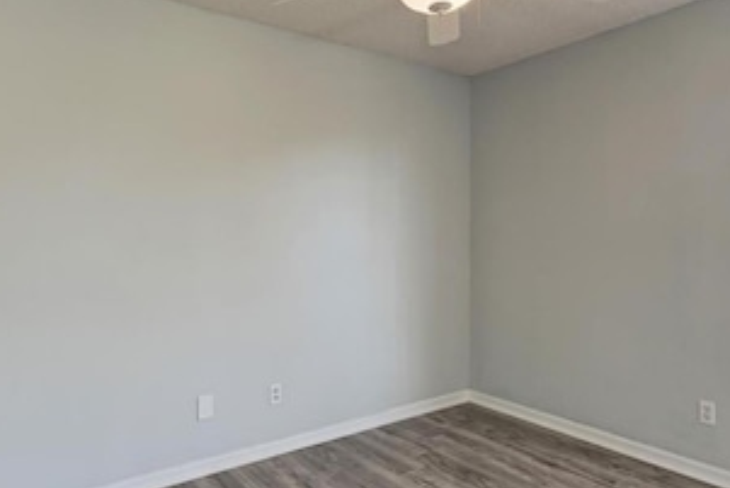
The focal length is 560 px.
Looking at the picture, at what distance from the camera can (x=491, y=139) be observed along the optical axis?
4.11 m

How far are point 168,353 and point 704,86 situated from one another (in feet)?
10.3

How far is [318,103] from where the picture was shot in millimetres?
3513

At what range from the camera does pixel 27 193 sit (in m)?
2.61

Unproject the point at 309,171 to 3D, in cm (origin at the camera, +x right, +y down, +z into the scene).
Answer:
(-32, -45, 348)

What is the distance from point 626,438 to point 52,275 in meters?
3.19

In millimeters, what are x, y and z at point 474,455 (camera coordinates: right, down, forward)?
(659, 1231, 3259)

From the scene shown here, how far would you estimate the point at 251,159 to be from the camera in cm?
325

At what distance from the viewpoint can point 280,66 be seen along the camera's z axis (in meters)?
3.35

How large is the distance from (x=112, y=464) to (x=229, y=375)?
69cm

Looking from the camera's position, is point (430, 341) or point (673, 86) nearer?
point (673, 86)

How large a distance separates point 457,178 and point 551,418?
1.84 metres

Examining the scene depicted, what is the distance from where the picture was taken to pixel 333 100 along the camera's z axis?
3.58m

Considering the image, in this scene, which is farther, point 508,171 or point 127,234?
point 508,171

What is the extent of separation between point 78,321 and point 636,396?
301 cm

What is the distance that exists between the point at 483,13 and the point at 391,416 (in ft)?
8.63

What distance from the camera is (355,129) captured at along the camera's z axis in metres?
3.68

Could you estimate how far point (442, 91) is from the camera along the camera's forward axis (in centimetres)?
412

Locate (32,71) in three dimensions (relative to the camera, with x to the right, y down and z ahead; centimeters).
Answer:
(-149, -78, 261)

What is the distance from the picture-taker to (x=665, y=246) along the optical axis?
303 centimetres

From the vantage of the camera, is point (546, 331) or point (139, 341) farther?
point (546, 331)
